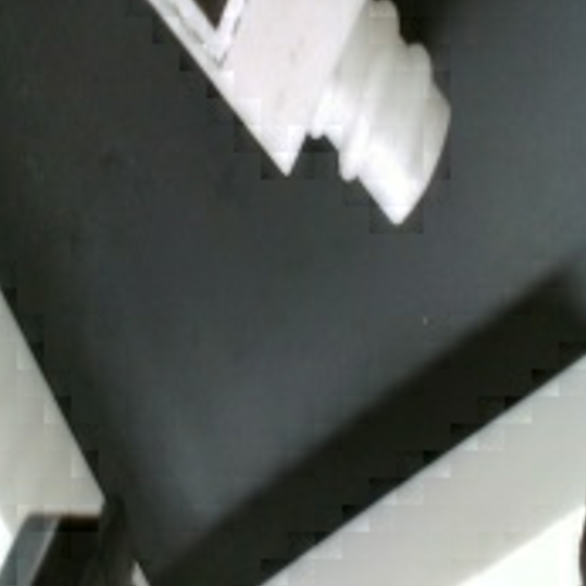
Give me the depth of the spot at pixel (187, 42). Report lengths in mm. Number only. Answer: 104
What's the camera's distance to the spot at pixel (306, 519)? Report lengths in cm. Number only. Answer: 17.0
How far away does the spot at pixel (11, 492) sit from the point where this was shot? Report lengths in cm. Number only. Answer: 15.1
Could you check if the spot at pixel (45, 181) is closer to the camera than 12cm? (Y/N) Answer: N.
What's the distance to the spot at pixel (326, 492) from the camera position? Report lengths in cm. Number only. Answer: 16.7
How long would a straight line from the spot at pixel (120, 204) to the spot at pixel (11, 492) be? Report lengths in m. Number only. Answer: 0.053
